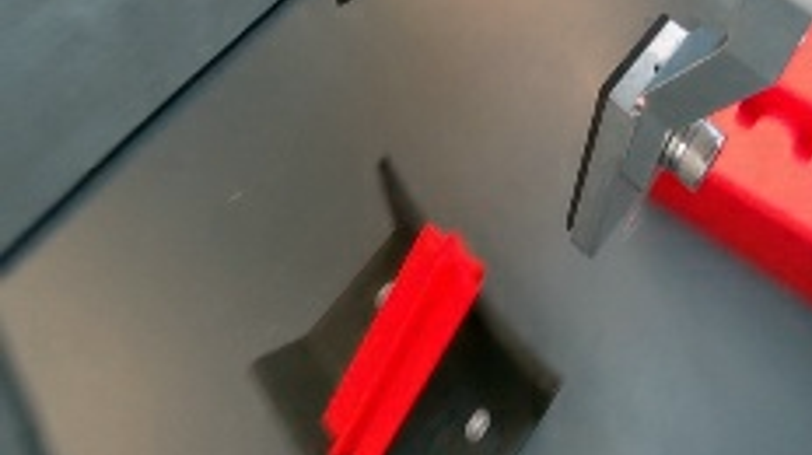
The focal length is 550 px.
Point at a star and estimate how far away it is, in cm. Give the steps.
Position in the image: (404, 341)
Edge pixels: (365, 334), (432, 372)
Apparent size = sqrt((432 - 365)**2 + (372 - 334)**2) = 77 px
Real size ~ 3.8 cm
Depth = focal length * real size / apparent size = 550 * 3.8 / 77 = 27.1 cm
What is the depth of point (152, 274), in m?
0.346
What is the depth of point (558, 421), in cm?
30.3
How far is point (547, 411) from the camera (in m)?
0.302
